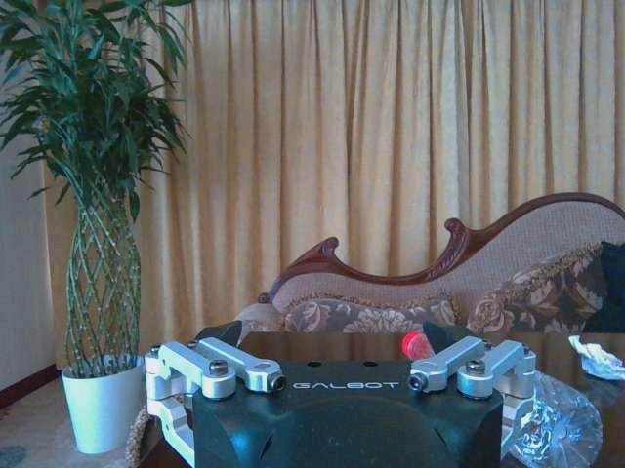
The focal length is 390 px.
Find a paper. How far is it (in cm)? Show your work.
Location: (602, 365)
Edges: (589, 374), (601, 348)
Apparent size = sqrt((601 - 589)**2 + (374 - 348)**2) = 29 px
Physical size ~ 3.2 cm
Distance from the camera = focal length * physical size / apparent size = 390 * 3.2 / 29 = 43.0 cm
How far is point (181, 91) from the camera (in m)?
2.31
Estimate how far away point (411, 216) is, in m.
2.27
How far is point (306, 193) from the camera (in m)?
2.32
